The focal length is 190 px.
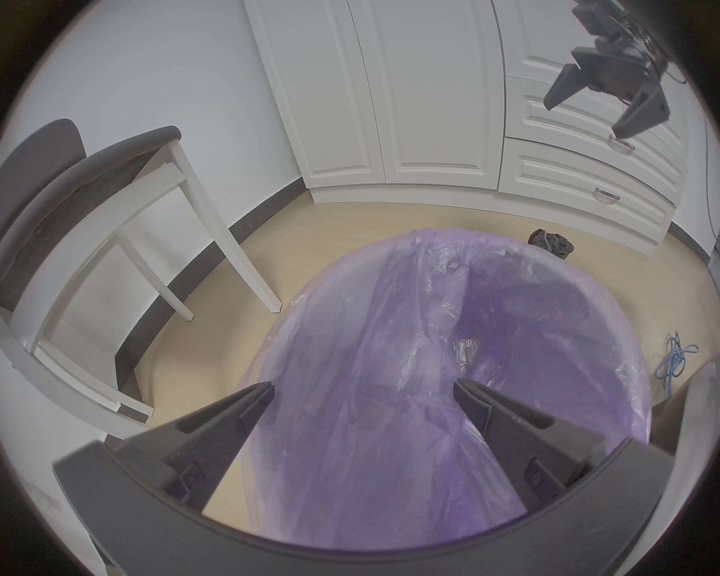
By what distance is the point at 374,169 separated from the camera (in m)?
0.648

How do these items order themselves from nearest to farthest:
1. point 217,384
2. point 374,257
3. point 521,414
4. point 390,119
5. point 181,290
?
point 521,414 → point 374,257 → point 217,384 → point 390,119 → point 181,290

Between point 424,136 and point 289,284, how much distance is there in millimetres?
616

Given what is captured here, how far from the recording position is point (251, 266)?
37.9cm

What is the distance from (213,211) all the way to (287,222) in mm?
585

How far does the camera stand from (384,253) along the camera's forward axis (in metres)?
0.148

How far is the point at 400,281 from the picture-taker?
0.502 feet

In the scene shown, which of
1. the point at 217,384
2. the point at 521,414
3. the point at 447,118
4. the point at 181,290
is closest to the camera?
the point at 521,414

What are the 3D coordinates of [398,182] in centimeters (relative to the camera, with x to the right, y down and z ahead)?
(14.2, -39.2, 65.0)

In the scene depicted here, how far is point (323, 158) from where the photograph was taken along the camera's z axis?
0.691 m

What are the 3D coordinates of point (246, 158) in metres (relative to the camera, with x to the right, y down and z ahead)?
(-0.518, -0.602, 0.709)

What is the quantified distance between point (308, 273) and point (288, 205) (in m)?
0.662

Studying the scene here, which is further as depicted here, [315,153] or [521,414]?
[315,153]

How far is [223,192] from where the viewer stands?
66.6 cm

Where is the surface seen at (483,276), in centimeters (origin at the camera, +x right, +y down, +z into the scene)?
(10.3, -1.1, 14.4)

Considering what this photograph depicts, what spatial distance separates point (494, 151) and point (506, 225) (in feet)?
0.773

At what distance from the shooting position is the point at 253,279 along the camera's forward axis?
383 mm

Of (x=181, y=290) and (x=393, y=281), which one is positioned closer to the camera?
(x=393, y=281)

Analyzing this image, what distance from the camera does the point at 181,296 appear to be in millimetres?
592

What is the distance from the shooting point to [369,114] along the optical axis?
19.68 inches

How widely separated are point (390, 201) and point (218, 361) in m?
0.788

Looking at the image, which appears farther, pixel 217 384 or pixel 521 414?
pixel 217 384

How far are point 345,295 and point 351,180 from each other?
733 mm
